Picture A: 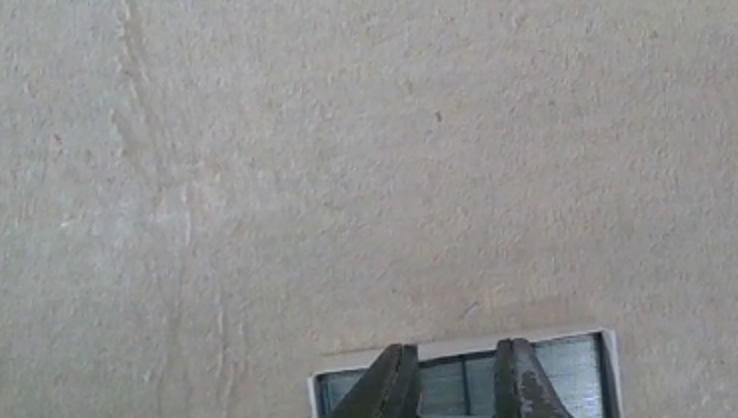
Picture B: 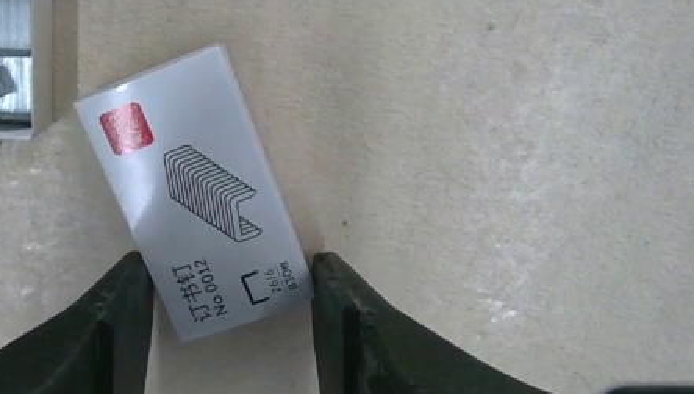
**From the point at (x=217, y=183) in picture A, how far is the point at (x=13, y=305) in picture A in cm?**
Approximately 4.5 centimetres.

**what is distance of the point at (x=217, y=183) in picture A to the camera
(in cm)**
I'd say 16.8 centimetres.

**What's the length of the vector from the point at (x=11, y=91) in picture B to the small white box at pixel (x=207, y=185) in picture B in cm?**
Around 4.4 centimetres.

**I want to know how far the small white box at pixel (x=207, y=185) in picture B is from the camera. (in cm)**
Somewhere near 12.8 centimetres.

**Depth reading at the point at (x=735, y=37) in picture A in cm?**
Its depth is about 15.7 centimetres.

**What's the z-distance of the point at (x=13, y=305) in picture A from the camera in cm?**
Close to 17.3 centimetres.

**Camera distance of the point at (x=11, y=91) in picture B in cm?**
Somewhere near 12.6 centimetres.

